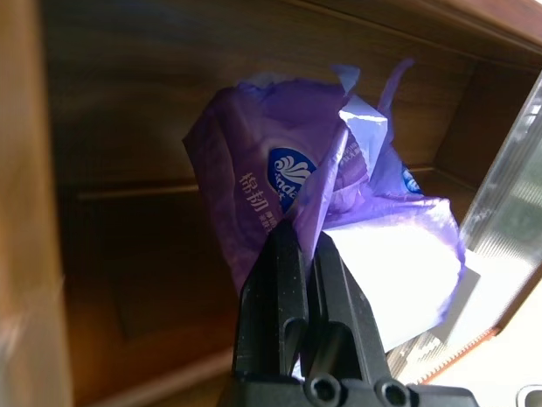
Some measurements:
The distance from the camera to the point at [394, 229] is 4.8 in.
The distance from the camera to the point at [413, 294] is 4.8 in.
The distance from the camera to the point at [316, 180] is 3.8 in.
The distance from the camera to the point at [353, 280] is 3.3 in.
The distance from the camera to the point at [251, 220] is 4.8 in.
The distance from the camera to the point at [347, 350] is 2.7 in.
